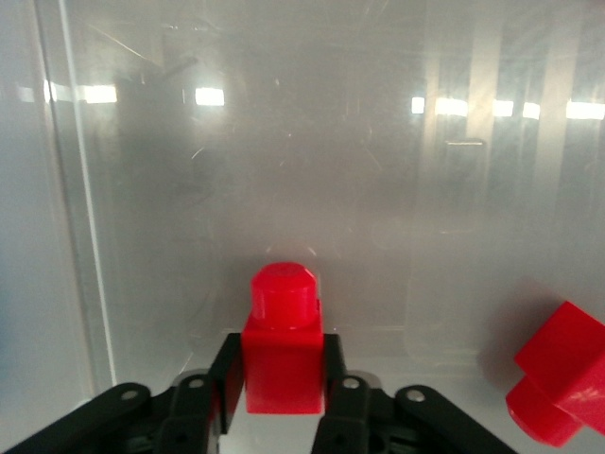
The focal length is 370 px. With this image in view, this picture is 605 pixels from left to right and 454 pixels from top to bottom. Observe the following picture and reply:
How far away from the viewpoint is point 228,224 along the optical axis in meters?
0.16

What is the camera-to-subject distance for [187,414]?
0.313ft

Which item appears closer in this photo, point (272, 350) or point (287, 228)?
point (272, 350)

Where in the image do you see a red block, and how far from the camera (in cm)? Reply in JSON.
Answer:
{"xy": [281, 352], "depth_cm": 13.6}

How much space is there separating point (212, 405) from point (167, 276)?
0.254ft

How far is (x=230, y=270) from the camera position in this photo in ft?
0.54

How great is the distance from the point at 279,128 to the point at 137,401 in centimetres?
10.7

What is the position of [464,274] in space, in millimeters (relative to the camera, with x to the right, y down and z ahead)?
(70, 19, 160)

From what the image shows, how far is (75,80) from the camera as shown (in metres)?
0.15

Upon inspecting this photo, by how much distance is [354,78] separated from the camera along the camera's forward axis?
14.1 centimetres

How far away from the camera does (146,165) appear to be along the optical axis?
0.15m

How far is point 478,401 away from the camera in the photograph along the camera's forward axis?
0.576 ft

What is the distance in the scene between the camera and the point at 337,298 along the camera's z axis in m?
0.17

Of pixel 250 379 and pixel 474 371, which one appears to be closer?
pixel 250 379

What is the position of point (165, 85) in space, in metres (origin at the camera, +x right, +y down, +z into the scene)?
(-0.056, -0.058, 0.146)

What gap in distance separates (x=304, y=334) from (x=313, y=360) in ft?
0.04

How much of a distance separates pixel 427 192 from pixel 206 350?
0.411 feet
